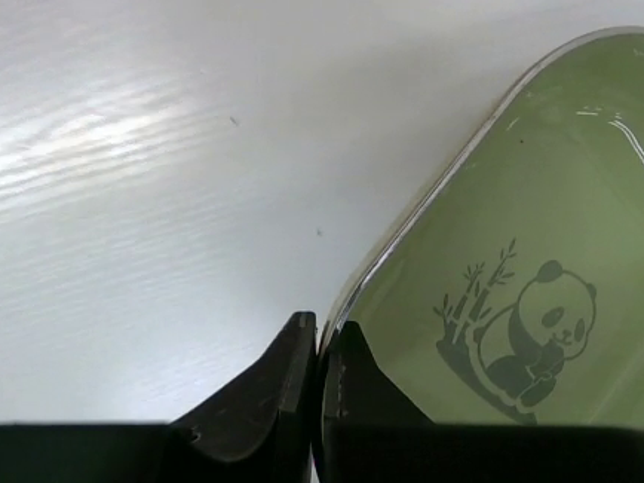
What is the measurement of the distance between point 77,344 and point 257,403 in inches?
8.21

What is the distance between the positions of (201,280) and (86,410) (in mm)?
83

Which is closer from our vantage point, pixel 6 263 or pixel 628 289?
pixel 628 289

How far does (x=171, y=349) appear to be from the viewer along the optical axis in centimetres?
27.5

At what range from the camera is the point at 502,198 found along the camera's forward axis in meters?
0.178

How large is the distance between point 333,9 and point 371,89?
38mm

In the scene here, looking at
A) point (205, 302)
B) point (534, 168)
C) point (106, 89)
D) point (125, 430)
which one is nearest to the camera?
point (125, 430)

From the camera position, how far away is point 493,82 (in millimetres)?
270

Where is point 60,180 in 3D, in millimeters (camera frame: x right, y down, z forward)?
(-112, -26, 254)

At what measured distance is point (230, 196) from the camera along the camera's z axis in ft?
0.870

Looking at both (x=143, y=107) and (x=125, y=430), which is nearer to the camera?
(x=125, y=430)

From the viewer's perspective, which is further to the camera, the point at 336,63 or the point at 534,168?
the point at 336,63

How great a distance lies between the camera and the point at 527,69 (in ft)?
0.889

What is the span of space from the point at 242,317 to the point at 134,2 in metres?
0.143

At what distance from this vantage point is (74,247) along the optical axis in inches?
10.25

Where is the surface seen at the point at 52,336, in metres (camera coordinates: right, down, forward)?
(-0.122, 0.043, 0.267)

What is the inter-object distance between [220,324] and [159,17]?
136 mm

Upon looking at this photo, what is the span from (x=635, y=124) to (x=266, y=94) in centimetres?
14.9

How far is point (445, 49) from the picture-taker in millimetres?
265

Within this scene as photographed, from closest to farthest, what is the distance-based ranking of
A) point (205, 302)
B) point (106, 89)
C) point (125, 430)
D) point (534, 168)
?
point (125, 430), point (534, 168), point (106, 89), point (205, 302)

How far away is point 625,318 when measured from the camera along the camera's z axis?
187 mm

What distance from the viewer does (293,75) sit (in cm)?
25.8

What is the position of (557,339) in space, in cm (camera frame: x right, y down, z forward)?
(7.6, 3.2, 18.3)
